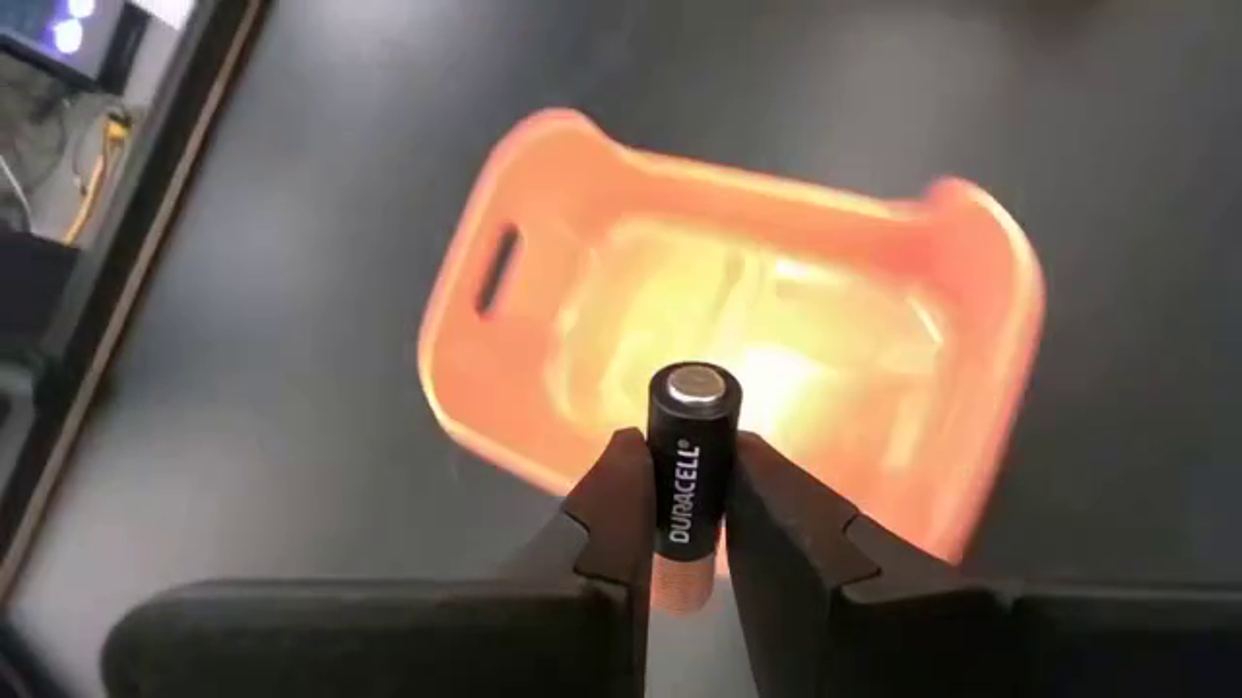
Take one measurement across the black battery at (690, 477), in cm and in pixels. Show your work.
Physical size ≈ 3.2 cm
Edges: (687, 561), (696, 364)
Size in the image = √((696 − 687)² + (561 − 364)²) = 197 px
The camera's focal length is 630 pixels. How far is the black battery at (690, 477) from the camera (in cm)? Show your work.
Depth = focal length × physical size / size in the image = 630 × 3.2 / 197 = 10.2 cm
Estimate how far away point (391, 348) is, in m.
0.29
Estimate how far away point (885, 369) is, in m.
0.20
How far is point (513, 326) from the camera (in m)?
0.25
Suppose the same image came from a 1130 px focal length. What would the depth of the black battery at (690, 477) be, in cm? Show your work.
Depth = focal length × physical size / size in the image = 1130 × 3.2 / 197 = 18.4 cm
